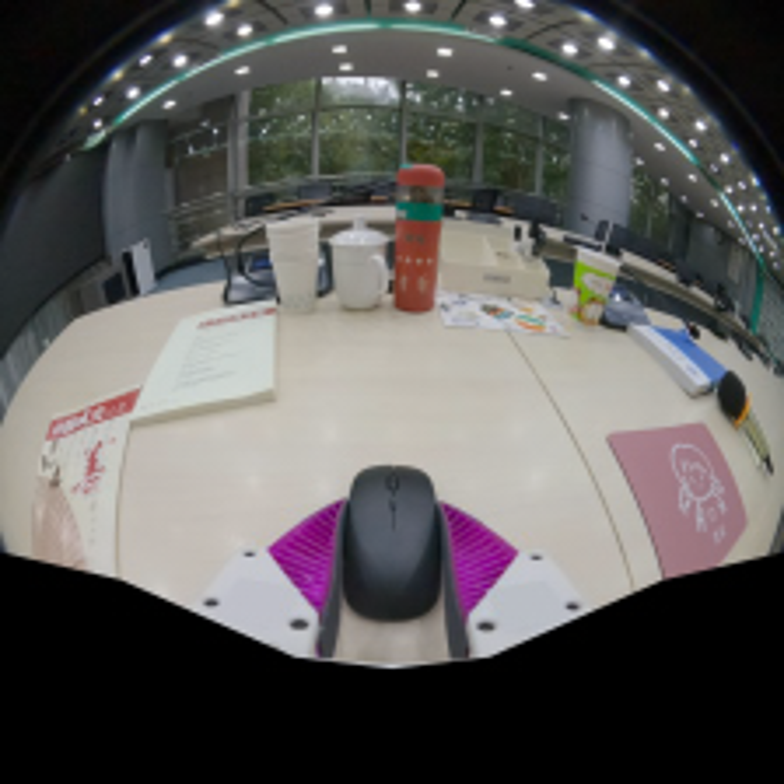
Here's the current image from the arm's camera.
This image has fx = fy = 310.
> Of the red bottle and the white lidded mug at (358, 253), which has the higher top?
The red bottle.
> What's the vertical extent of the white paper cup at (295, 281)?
7.7 cm.
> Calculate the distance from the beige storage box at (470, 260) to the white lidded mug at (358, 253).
25.6 cm.
